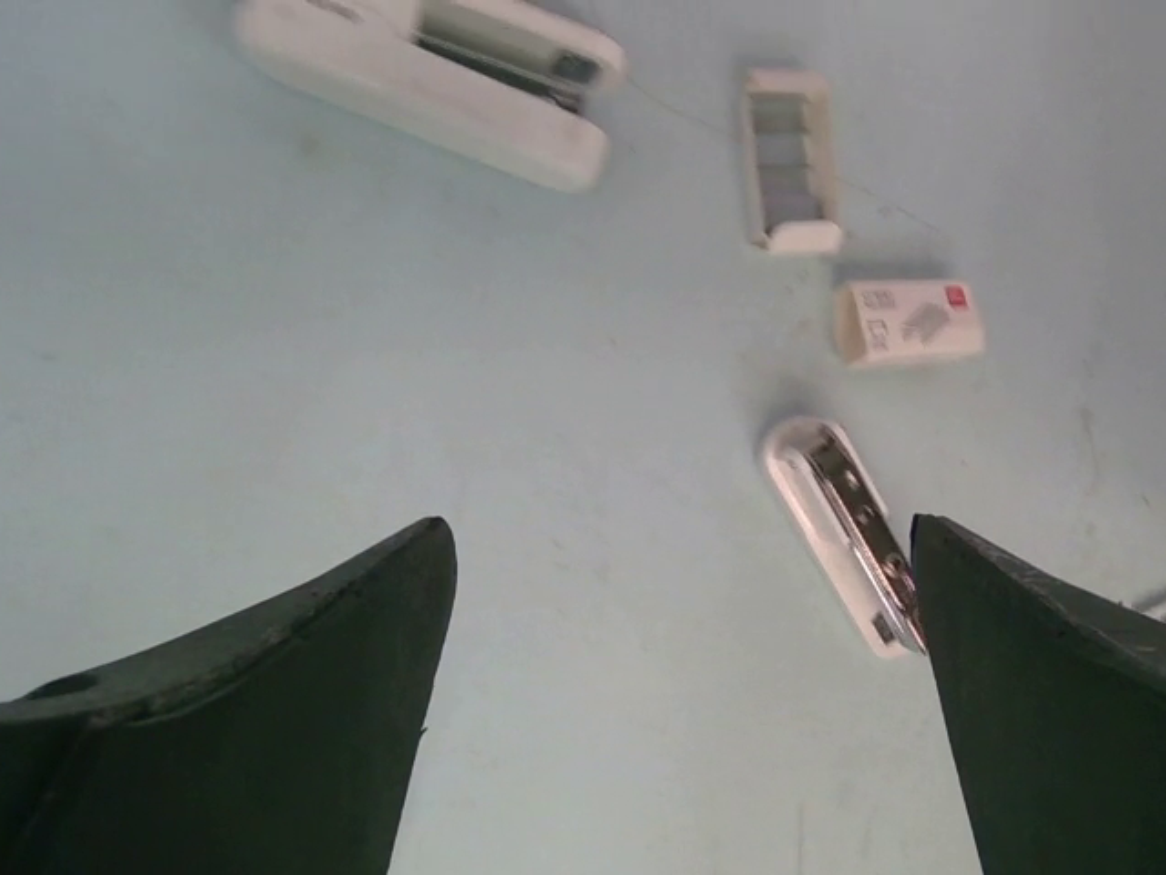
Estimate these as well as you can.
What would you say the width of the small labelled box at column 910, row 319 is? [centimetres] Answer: Roughly 3.2 cm.
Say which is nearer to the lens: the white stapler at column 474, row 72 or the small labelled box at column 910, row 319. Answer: The white stapler.
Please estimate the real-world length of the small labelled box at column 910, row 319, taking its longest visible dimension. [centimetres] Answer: Roughly 5.9 cm.
